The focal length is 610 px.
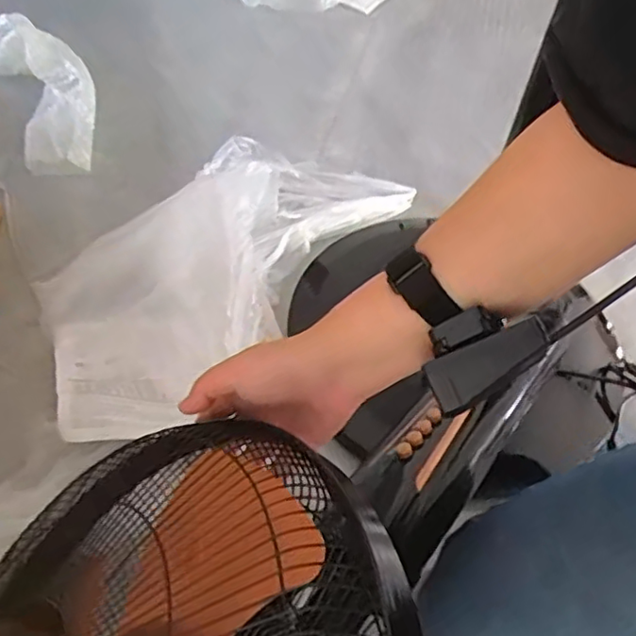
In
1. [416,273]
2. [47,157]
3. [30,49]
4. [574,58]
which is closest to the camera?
[574,58]

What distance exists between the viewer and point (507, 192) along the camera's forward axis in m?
0.351

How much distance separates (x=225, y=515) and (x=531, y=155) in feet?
0.954

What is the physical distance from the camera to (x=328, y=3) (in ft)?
4.347

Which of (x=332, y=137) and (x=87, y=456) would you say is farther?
(x=332, y=137)

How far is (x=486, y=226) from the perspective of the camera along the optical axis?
0.351 meters

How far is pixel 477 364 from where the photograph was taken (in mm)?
341

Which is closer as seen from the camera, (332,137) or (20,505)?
(20,505)

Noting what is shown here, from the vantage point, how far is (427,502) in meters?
0.477

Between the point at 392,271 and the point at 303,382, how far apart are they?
0.090 metres

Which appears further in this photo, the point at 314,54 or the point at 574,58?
the point at 314,54

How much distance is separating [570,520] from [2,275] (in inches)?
27.24

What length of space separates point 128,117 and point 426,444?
85.3 centimetres

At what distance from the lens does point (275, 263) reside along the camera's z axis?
2.618ft

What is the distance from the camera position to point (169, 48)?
1.101m

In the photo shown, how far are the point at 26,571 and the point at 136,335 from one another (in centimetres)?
27.2

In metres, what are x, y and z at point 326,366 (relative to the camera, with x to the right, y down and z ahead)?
(0.006, 0.031, 0.385)

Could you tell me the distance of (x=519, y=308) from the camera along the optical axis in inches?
14.21

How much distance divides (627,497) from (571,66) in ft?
0.898

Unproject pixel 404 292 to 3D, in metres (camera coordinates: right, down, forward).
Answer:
(0.052, -0.015, 0.367)

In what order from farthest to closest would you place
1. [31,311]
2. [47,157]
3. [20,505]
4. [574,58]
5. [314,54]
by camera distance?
[314,54] → [47,157] → [31,311] → [20,505] → [574,58]

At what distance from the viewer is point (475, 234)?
35.3 cm

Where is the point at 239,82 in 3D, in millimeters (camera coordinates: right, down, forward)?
(-154, -461, 1210)
